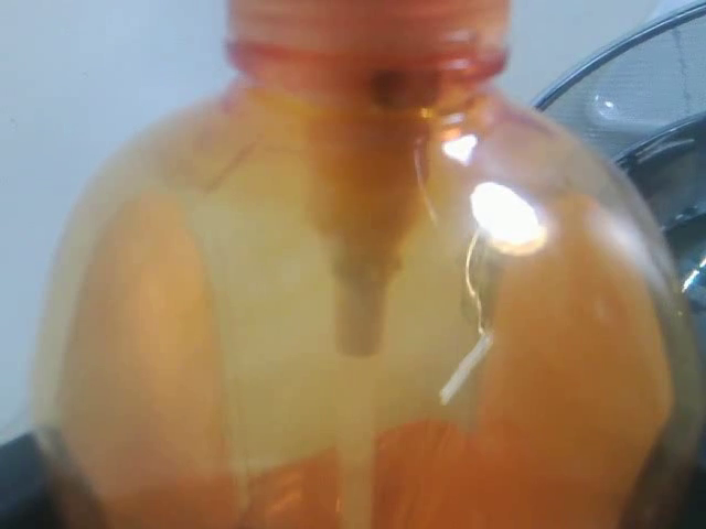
Which would the camera see as farther away: point (682, 130) or point (72, 24)?
point (72, 24)
For point (530, 53) and point (649, 83), how much farther from the camera is the first?
17.3 centimeters
Measure how far point (530, 53) and point (56, 108) are from each other.
35.1 centimeters
Give me the range from the camera to point (184, 49).
42.0 centimeters
Find the distance between point (56, 108) and the camera.
39.5 centimeters
What's the depth to point (199, 77)?
43.4 centimeters
